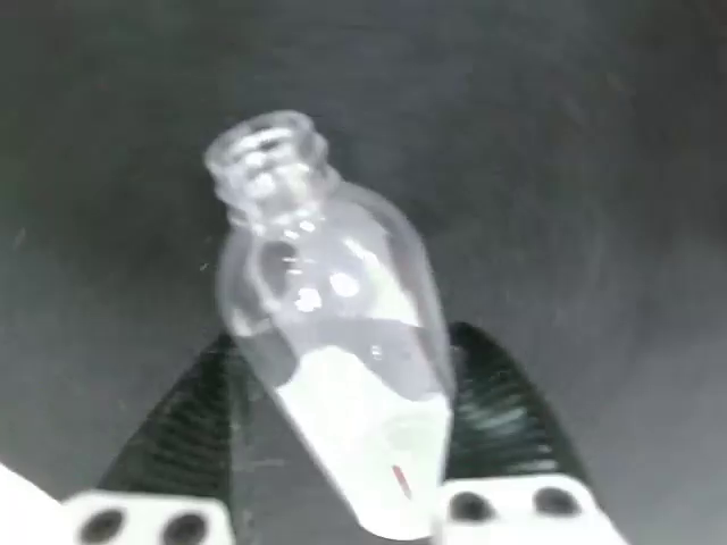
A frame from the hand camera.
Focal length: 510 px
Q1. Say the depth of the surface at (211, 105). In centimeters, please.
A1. 9.5

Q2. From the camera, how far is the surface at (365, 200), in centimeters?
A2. 10.7

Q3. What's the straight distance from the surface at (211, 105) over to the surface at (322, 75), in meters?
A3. 0.021

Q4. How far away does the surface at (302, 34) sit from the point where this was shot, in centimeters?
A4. 9.0

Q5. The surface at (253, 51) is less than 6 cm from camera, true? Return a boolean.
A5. False

